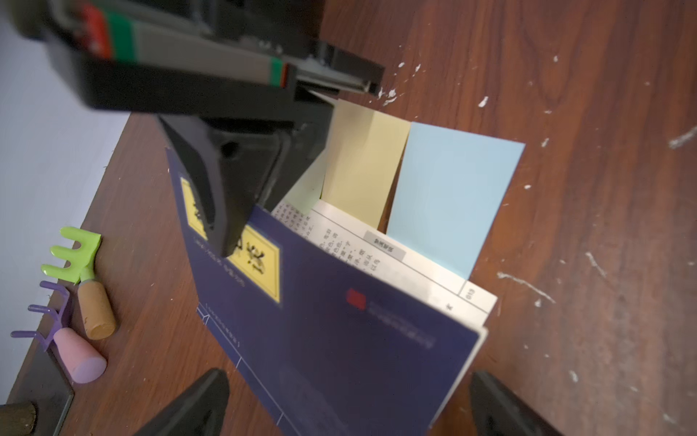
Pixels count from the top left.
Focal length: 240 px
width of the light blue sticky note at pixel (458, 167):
6.2 cm
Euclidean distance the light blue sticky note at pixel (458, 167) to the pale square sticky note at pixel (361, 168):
6.2 cm
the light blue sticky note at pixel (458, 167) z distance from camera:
15.0 cm
